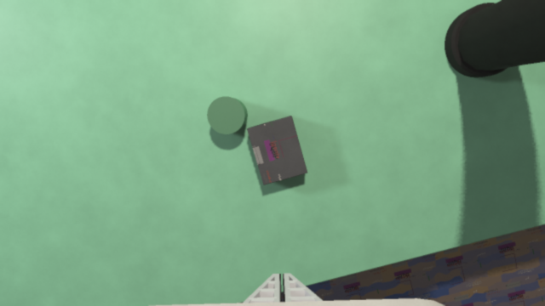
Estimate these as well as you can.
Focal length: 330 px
<question>Compare the surface at (127,304) with the box located at (277,150): which one is closer to the camera? Answer in a sentence.</question>
<answer>Of the two, the surface at (127,304) and the box located at (277,150), the one nearest the camera is the box located at (277,150).</answer>
<question>I'm wondering how far the surface at (30,47) is from the box located at (277,150). Answer in a sentence.</question>
<answer>The distance separating the box located at (277,150) and the surface at (30,47) is roughly 35.8 centimeters.</answer>
<question>Do you think the surface at (101,282) or the cylinder located at (226,115) is closer to the camera? Answer in a sentence.</question>
<answer>Between the surface at (101,282) and the cylinder located at (226,115), the one closer to the camera is the cylinder located at (226,115).</answer>
<question>Is it the surface at (30,47) or the surface at (530,32) that's closer to the camera? Answer in a sentence.</question>
<answer>Measured from the camera, the closer of the surface at (30,47) and the surface at (530,32) is the surface at (530,32).</answer>
<question>Any idea how far the surface at (469,177) is from the cylinder located at (226,115)? Answer in a sentence.</question>
<answer>The distance from the surface at (469,177) to the cylinder located at (226,115) is 34.2 centimeters.</answer>
<question>What distance is the surface at (469,177) from the camera at? Answer in a sentence.</question>
<answer>Seen from the camera, the surface at (469,177) lies at a depth of 45.2 centimeters.</answer>
